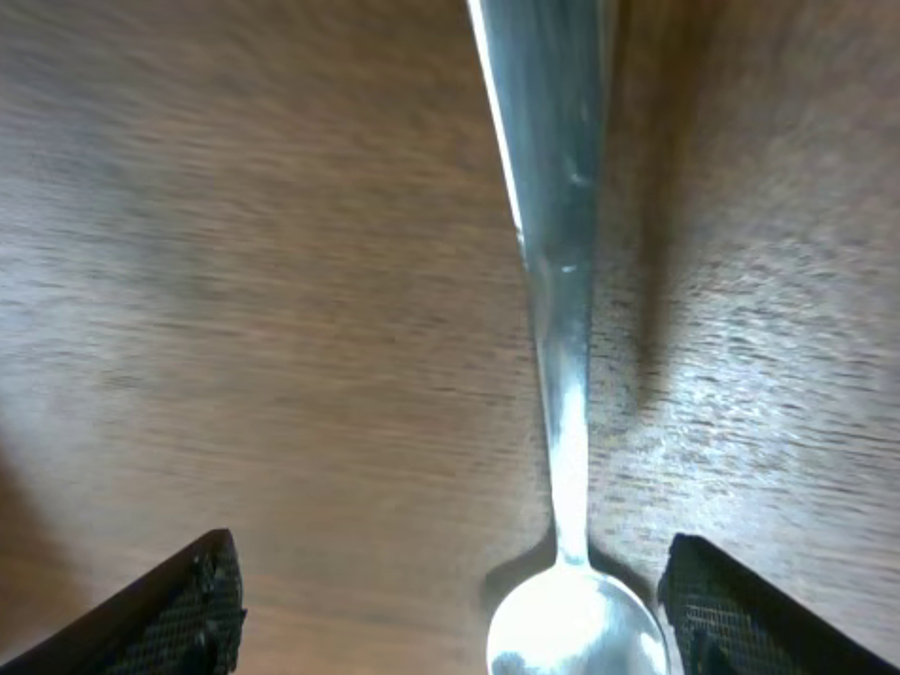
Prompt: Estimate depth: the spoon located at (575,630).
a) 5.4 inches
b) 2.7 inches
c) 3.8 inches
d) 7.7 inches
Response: a) 5.4 inches

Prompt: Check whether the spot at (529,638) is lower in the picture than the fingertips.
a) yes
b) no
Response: a) yes

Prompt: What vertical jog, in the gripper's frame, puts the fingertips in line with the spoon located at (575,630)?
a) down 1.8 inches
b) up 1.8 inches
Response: a) down 1.8 inches

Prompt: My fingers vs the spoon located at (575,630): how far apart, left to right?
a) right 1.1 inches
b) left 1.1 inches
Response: a) right 1.1 inches

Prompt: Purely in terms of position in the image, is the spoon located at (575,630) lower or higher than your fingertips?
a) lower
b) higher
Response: a) lower

